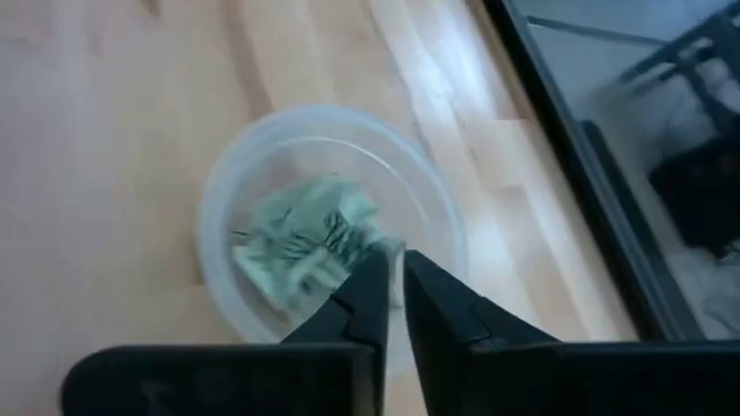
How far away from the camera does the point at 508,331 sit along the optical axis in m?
0.061

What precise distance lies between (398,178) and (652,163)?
106.36 inches

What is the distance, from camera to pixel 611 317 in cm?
26.6

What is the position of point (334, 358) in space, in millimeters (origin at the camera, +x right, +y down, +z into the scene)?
(-3, 14, 35)

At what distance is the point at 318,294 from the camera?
152 millimetres

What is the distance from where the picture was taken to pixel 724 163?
72.94 inches

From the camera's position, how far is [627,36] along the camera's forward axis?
9.277ft

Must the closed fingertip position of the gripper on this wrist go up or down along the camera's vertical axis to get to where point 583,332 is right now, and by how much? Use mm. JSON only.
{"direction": "down", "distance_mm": 66}

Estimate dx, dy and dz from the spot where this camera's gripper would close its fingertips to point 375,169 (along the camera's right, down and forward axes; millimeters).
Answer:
(-7, -36, 69)

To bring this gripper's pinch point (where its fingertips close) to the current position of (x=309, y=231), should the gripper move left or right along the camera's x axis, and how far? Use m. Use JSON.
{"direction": "left", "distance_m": 0.035}

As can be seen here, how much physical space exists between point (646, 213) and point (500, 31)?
2195mm

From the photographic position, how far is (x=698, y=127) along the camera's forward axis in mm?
2644

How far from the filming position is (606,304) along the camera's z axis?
26.9 centimetres

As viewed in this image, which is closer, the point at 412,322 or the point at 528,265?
the point at 412,322

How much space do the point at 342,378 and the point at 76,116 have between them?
18.4 centimetres

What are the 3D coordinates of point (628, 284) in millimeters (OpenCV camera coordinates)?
(196, 60, 279)

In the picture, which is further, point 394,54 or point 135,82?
point 394,54

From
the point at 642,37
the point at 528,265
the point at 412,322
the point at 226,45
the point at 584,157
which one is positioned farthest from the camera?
the point at 642,37

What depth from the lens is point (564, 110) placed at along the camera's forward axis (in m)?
0.314

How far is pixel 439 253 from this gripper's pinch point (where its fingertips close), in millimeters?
70

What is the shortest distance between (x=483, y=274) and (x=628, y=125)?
2634mm

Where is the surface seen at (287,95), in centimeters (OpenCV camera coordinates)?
(-4.6, -6.3, 21.4)

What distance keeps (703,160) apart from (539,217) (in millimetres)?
2318

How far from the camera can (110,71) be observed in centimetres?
17.4

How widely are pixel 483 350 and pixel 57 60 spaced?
0.685ft

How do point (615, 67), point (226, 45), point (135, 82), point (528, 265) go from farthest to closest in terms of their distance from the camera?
point (615, 67)
point (528, 265)
point (226, 45)
point (135, 82)

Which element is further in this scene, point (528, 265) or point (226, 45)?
point (528, 265)
